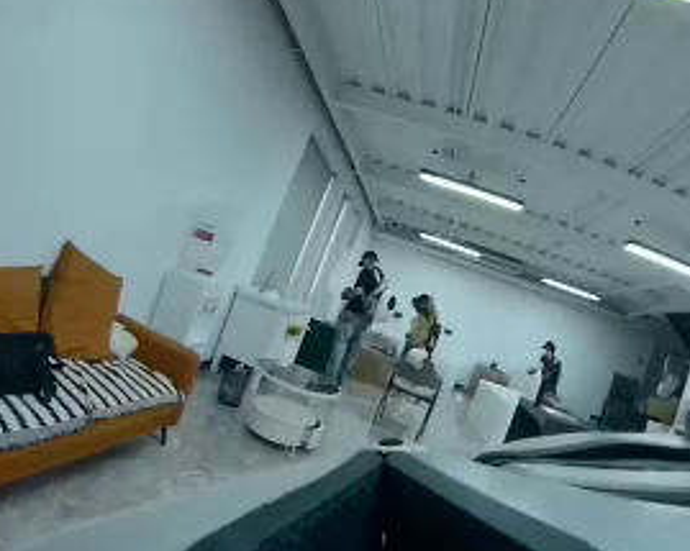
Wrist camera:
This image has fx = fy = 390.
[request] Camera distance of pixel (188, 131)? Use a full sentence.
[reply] Pixel (188, 131) is at a depth of 7.1 feet.
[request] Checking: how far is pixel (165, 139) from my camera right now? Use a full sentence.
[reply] The distance from the camera to pixel (165, 139) is 6.6 feet.
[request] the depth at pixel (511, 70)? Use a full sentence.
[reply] From the lens, pixel (511, 70) is about 7.7 feet away.
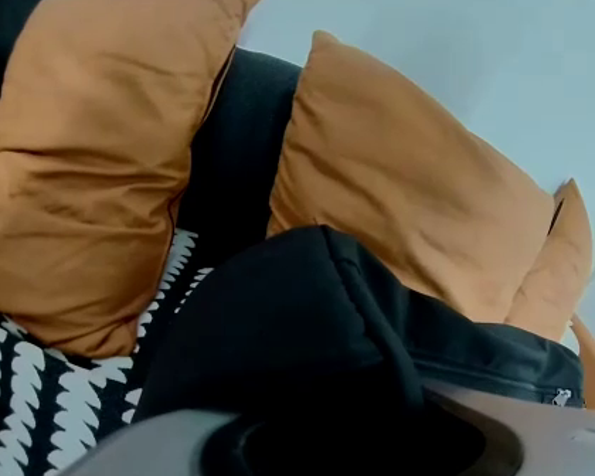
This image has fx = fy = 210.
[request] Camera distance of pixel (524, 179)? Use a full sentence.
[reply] Pixel (524, 179) is at a depth of 0.7 feet.
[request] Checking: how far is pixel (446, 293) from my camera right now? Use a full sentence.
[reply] The distance from the camera to pixel (446, 293) is 0.7 feet.
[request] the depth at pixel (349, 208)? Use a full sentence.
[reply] From the lens, pixel (349, 208) is about 0.7 feet away.
